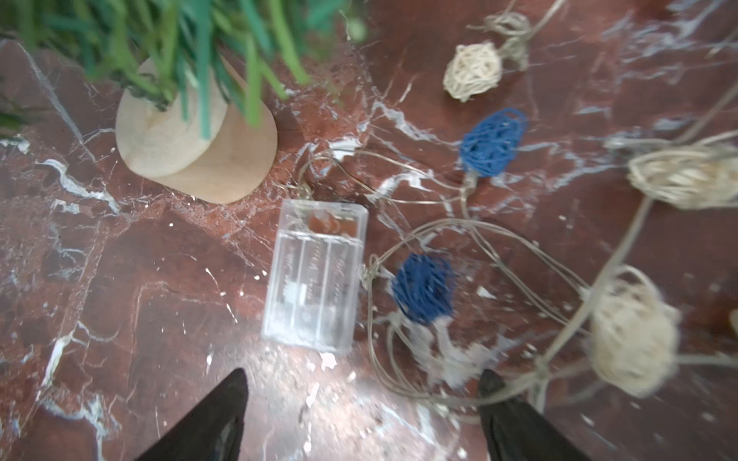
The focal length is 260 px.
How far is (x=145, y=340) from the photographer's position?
0.185 metres

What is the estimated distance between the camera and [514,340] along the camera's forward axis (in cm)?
13.4

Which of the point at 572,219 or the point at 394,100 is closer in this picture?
the point at 572,219

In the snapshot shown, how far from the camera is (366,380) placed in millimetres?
147

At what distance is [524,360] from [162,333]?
0.754ft

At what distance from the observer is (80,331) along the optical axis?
20.0 cm

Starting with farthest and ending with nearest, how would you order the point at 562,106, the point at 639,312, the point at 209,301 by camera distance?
1. the point at 209,301
2. the point at 562,106
3. the point at 639,312

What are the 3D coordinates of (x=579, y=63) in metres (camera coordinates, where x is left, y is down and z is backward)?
(-0.126, -0.090, -0.148)

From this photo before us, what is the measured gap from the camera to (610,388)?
0.122m

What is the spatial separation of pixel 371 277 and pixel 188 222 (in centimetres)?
14.3

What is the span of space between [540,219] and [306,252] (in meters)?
0.131

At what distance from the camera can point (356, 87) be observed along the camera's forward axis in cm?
17.9

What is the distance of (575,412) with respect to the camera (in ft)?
0.404

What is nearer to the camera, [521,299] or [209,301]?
[521,299]

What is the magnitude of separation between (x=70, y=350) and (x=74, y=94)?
0.221 meters

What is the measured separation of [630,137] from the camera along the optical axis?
0.447 feet

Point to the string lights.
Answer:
[423,287]

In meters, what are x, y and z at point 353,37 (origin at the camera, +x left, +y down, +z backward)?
(0.005, -0.130, -0.186)
